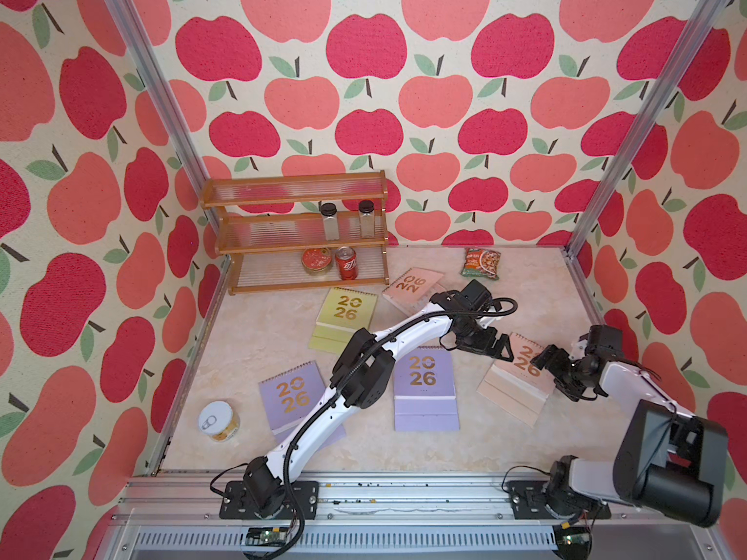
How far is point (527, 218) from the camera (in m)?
1.18
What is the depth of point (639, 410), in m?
0.47
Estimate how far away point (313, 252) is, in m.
1.14
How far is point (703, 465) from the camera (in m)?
0.43
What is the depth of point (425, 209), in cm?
116.3
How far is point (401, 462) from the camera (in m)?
0.80
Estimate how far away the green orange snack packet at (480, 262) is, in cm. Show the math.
Actual size ≈ 11.4 cm
Opposite edges: (462, 260), (499, 265)
Size in pixels = √((499 - 462)² + (265 - 260)²) = 37 px
Focal length ≈ 360 px
Distance from the camera = focal length × actual size / size in pixels = 360 × 11.4 / 37 = 110.9 cm
